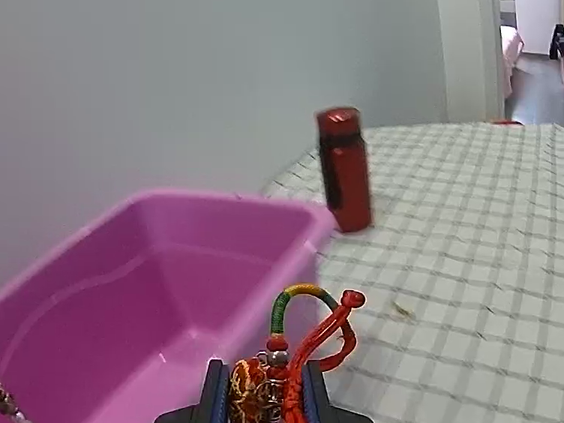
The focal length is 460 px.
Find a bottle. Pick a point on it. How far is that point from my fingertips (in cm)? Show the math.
Where the fingertips would meet: pixel (265, 399), depth ≈ 12.9 cm
Bottle: pixel (344, 169), depth ≈ 64.4 cm
Forward = object depth - fingertip depth = 64.4 - 12.9 = 51.5 cm
Right of the fingertips ≈ 11.8 cm
Down from the fingertips ≈ -18.5 cm
Straight-line distance = √(forward² + right² + down²) = √(51.5² + 11.8² + (-18.5)²) = 56.0 cm
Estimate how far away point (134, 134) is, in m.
0.592
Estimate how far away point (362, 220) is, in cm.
69.7
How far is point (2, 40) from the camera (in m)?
0.400
